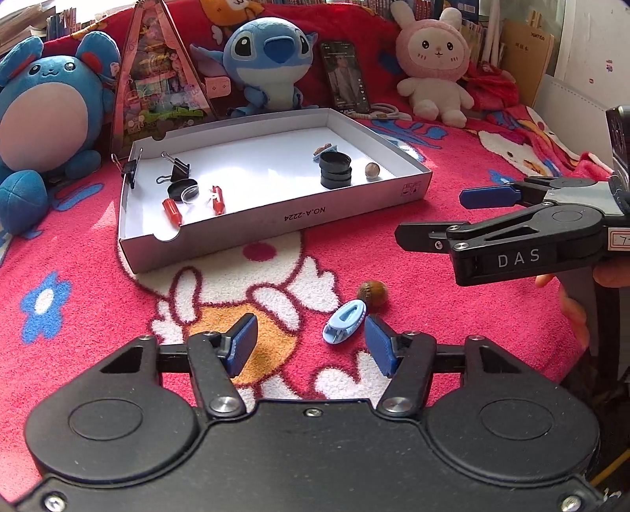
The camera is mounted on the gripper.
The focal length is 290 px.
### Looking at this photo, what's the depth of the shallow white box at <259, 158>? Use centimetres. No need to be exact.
About 35 centimetres

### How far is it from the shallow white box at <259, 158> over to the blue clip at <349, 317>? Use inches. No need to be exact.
About 10 inches

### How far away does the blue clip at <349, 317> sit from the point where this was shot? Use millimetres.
About 179 millimetres

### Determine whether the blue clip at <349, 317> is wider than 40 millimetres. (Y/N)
N

